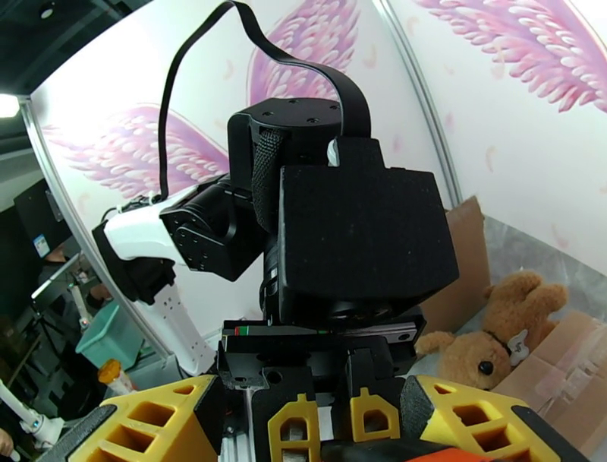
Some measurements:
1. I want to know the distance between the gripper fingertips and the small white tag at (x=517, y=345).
approx. 39.7 cm
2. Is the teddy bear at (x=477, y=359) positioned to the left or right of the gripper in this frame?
right
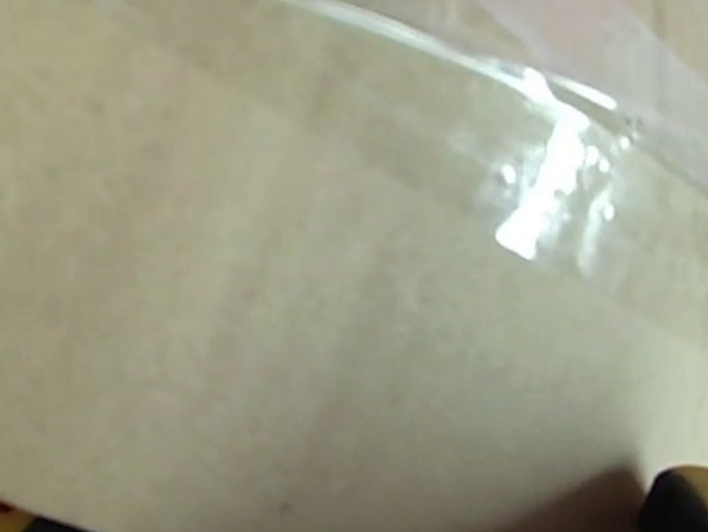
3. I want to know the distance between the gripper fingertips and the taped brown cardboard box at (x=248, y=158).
approx. 5.4 cm
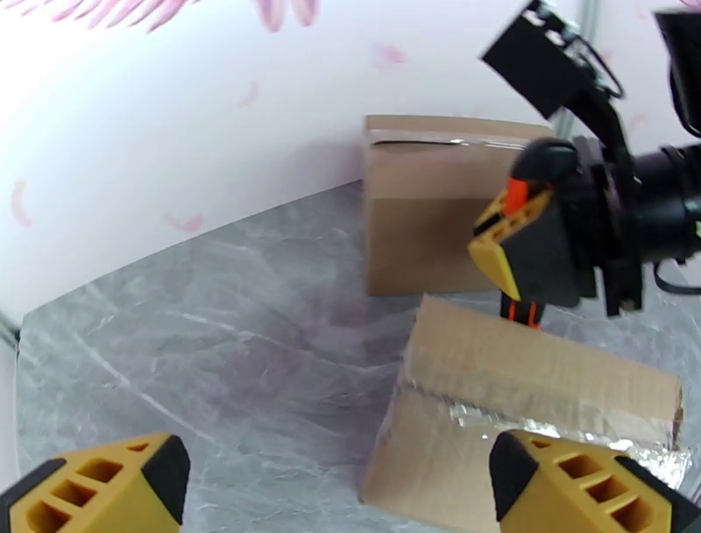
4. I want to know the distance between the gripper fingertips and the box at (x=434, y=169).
approx. 28.3 cm
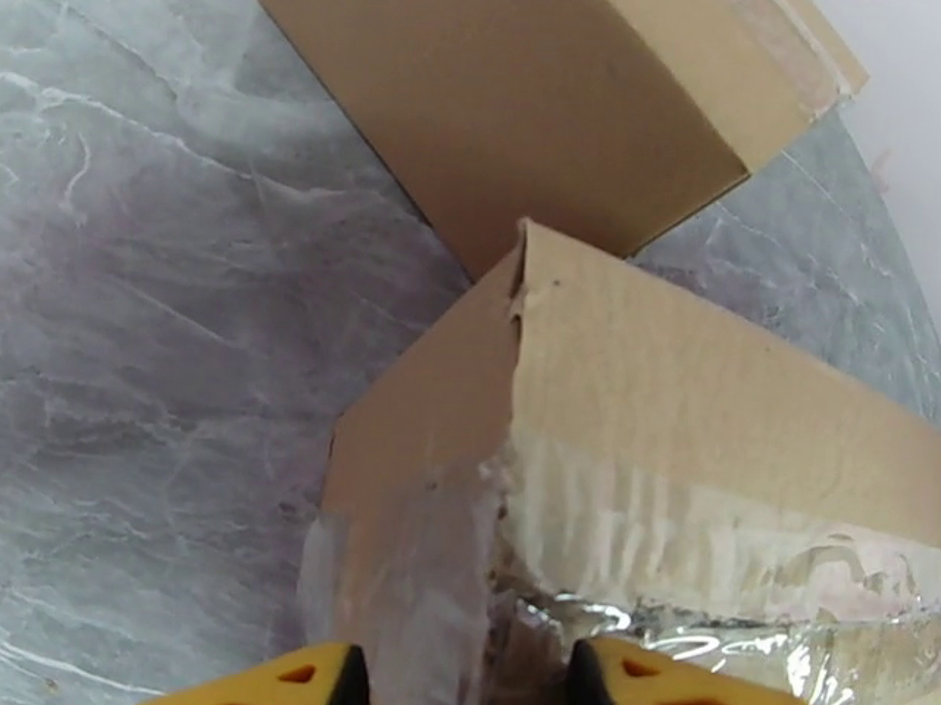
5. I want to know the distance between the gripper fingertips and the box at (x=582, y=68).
approx. 15.6 cm
